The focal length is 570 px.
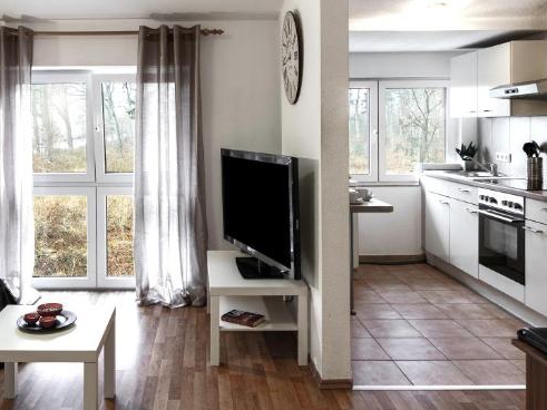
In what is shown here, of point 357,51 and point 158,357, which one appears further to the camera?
point 357,51

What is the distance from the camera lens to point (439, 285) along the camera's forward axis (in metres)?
5.20

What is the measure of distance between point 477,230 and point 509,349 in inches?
54.9

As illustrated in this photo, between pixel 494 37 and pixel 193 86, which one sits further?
pixel 494 37

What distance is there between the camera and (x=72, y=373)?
10.0ft

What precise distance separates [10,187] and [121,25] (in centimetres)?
155

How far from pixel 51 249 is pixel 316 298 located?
99.8 inches

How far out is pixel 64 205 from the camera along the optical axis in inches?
179

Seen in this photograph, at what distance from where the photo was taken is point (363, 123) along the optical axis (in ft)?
20.1

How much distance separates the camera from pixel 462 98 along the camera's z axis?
5650mm

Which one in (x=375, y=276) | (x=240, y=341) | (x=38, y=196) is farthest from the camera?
(x=375, y=276)

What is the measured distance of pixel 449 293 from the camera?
16.2ft

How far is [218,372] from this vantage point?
314 cm

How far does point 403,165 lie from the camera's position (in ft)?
20.4

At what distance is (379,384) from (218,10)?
282cm

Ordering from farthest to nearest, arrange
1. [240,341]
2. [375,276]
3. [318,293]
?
[375,276] → [240,341] → [318,293]

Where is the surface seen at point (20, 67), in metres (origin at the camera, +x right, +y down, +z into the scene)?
(-1.95, -1.06, 4.09)

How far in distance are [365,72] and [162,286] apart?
320cm

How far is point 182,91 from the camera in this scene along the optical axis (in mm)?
4291

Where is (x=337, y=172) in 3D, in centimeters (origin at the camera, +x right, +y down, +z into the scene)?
(31, -17, 292)

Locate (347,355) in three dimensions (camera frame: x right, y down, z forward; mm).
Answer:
(354, 760, 2999)

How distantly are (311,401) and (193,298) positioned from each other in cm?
172

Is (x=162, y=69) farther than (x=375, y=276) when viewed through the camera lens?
No
